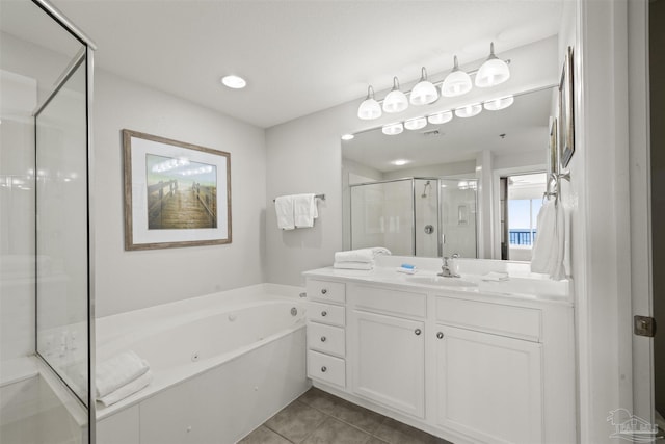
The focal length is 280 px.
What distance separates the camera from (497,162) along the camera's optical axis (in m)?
1.89

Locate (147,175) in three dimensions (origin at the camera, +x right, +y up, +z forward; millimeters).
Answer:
(-1427, 360, 2172)

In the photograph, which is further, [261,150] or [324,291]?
[261,150]

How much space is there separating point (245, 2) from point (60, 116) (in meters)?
0.98

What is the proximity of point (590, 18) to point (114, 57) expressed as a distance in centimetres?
243

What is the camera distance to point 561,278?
1.26 meters

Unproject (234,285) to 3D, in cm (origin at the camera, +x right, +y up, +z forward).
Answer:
(-97, -63, 279)

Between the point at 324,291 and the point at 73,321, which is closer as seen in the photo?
the point at 73,321

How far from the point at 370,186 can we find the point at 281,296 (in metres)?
1.47

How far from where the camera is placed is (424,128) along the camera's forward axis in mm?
2166

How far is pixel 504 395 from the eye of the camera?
1405 mm

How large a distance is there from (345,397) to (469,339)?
1.07 meters

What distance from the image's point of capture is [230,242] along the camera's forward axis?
2.77m

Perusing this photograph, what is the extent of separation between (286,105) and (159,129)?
3.48ft

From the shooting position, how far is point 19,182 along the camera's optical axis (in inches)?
43.1

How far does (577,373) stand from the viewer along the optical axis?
1.24 metres

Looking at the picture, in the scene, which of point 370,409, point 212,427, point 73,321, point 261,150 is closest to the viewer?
point 73,321

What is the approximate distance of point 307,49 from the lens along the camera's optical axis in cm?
177

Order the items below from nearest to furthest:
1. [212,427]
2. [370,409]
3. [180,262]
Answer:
1. [212,427]
2. [370,409]
3. [180,262]

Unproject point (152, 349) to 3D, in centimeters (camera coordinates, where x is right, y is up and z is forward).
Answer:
(-124, -88, 193)

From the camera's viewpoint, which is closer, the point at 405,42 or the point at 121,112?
the point at 405,42

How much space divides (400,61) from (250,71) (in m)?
1.05

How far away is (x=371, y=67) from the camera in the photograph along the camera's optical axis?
1978mm
